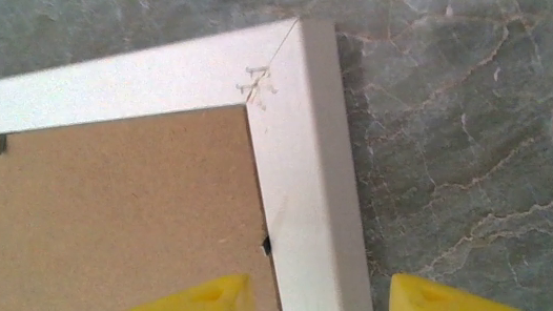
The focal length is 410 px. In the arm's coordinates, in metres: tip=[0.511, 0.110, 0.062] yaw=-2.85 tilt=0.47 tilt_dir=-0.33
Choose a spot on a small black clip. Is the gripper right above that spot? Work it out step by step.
Small black clip: at (2, 145)
Where the gripper would land: (354, 251)
Error right in the image ≈ -0.142 m
Error up in the image ≈ 0.021 m
Image right, in the arm's axes = (cos(yaw), sin(yaw)) = (cos(-2.85), sin(-2.85)) = (-0.958, -0.287)
Image up, in the arm's axes = (-sin(yaw), cos(yaw)) = (0.287, -0.958)
Move = error right × image right + error up × image up = -0.142 × (-0.958, -0.287) + 0.021 × (0.287, -0.958) = (0.142, 0.021) m
New position = tip + move = (0.511, 0.110) + (0.142, 0.021) = (0.653, 0.131) m
Length of the move = √(0.142² + 0.021²) = 0.144 m
Lined up (within 0.02 m)? 0.144 ≥ 0.02, so no
